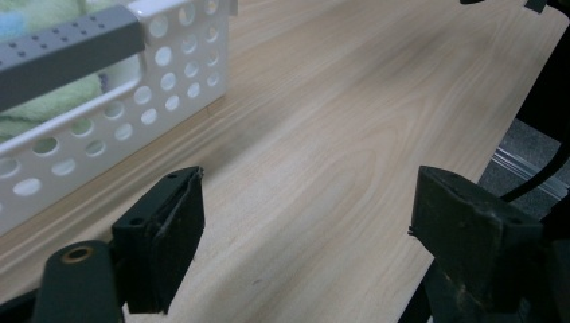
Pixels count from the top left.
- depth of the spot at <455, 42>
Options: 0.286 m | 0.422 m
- 0.286 m
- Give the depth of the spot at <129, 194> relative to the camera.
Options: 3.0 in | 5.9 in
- 5.9 in
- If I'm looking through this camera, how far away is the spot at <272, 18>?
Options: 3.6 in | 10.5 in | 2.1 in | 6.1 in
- 10.5 in
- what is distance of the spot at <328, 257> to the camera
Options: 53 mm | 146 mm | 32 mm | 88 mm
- 146 mm
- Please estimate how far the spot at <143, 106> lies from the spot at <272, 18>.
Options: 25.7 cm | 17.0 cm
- 17.0 cm
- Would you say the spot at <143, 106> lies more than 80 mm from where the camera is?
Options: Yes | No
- Yes
